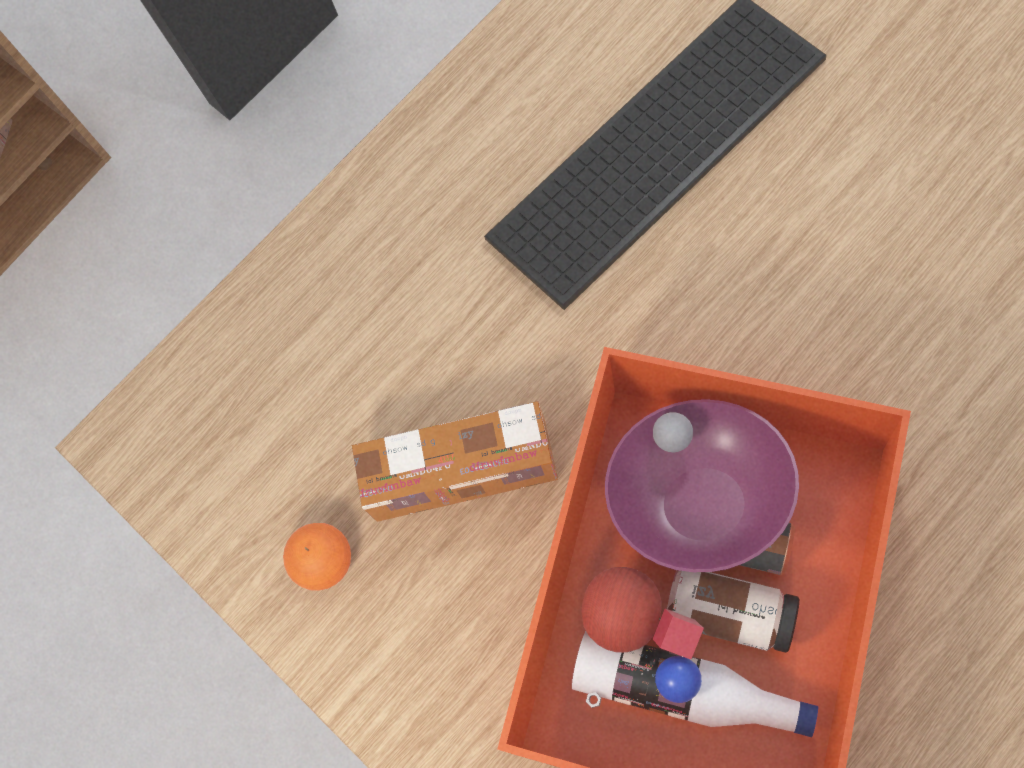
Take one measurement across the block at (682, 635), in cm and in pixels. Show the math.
True span ≈ 3.8 cm
Edge pixels: (658, 626), (697, 641)
Span in the image = √((697 − 658)² + (641 − 626)²) = 42 px
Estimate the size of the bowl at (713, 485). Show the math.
True span ≈ 18.5 cm
Edge pixels: (605, 485), (798, 485)
Span in the image = 798 − 605 = 193 px
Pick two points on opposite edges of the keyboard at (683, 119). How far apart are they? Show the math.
True span ≈ 43.3 cm
Edge pixels: (523, 273), (784, 24)
Span in the image = √((784 − 523)² + (273 − 24)²) = 361 px
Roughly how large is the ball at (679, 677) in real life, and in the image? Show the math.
True span ≈ 4.1 cm
Edge pixels: (662, 695), (694, 663)
Span in the image = √((694 − 662)² + (695 − 663)²) = 45 px
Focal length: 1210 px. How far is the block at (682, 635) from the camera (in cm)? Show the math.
Distance from the camera = focal length × true span / span in the image = 1210 × 3.8 / 42 = 109.5 cm
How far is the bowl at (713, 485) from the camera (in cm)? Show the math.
Distance from the camera = focal length × true span / span in the image = 1210 × 18.5 / 193 = 116.0 cm
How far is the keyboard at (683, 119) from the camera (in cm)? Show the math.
Distance from the camera = focal length × true span / span in the image = 1210 × 43.3 / 361 = 145.1 cm
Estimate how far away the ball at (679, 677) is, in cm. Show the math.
Distance from the camera = focal length × true span / span in the image = 1210 × 4.1 / 45 = 110.2 cm
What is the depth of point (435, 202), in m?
1.423
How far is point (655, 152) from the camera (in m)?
1.387
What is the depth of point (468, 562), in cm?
127.5
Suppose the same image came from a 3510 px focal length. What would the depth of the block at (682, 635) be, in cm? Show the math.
Distance from the camera = focal length × true span / span in the image = 3510 × 3.8 / 42 = 317.6 cm
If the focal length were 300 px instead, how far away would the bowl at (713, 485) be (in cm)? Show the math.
Distance from the camera = focal length × true span / span in the image = 300 × 18.5 / 193 = 28.8 cm
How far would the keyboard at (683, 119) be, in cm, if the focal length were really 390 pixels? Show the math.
Distance from the camera = focal length × true span / span in the image = 390 × 43.3 / 361 = 46.8 cm
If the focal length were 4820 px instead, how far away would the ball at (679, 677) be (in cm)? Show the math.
Distance from the camera = focal length × true span / span in the image = 4820 × 4.1 / 45 = 439.2 cm
